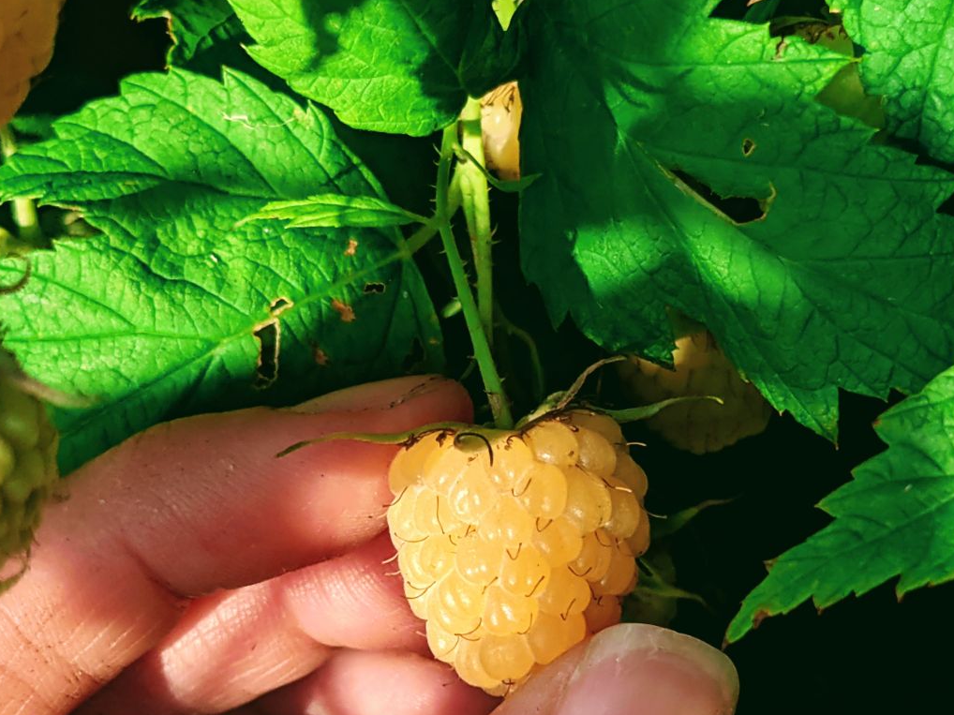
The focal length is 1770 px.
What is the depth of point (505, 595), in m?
0.142
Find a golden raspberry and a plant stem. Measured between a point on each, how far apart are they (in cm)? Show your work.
Golden raspberry: pixel (516, 539), depth ≈ 14.0 cm
Plant stem: pixel (465, 288), depth ≈ 14.6 cm
Offset in the image plane ≈ 2.1 cm
Depth offset = 14.6 - 14.0 = 0.6 cm
Distance = sqrt(offset in the image plane^2 + depth offset^2) = sqrt(2.1^2 + 0.6^2) = 2.2 cm
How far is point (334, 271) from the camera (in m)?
0.153
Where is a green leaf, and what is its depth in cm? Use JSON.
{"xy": [200, 262], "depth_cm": 15.0}
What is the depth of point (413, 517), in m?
0.144
